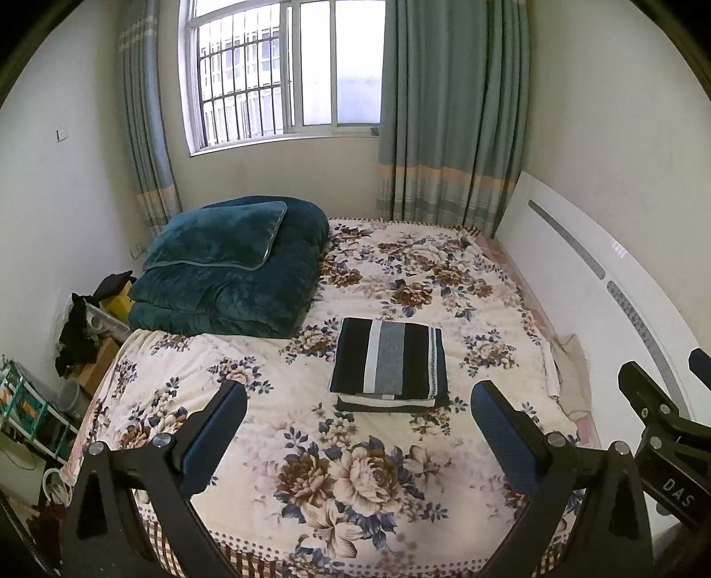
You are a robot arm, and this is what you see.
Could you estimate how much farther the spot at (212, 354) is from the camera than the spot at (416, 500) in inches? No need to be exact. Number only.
12

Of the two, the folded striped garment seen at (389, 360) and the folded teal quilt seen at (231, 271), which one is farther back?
folded teal quilt

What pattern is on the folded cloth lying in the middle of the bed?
Black, white and grey stripes

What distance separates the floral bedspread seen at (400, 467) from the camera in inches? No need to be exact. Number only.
22

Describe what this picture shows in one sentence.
Black gripper arms reach over a bed with a flowered cover, on which lie a folded striped cloth and a folded dark teal quilt, in a bedroom with a barred window.

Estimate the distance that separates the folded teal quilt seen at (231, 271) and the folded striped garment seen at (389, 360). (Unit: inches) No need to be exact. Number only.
25

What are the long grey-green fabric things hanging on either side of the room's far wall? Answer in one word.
Curtains

